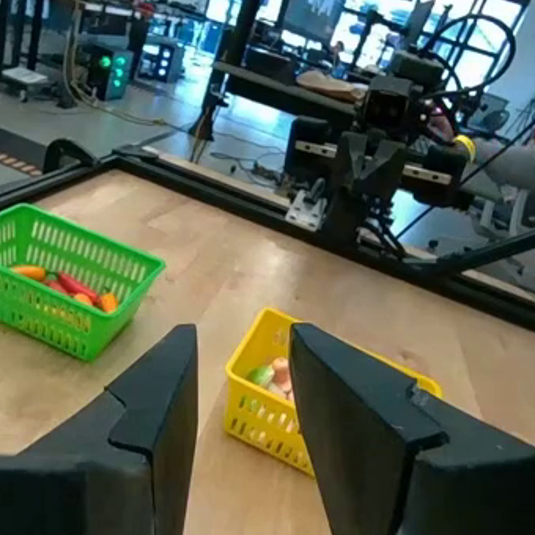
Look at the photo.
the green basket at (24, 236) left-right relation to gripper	Left
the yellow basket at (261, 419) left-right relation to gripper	Right
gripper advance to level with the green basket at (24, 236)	360 millimetres
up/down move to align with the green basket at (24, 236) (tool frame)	81 millimetres down
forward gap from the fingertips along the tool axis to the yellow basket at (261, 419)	191 millimetres
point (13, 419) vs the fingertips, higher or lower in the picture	Lower
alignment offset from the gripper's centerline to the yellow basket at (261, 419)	35 millimetres right; 159 millimetres down
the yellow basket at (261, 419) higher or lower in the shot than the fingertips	Lower
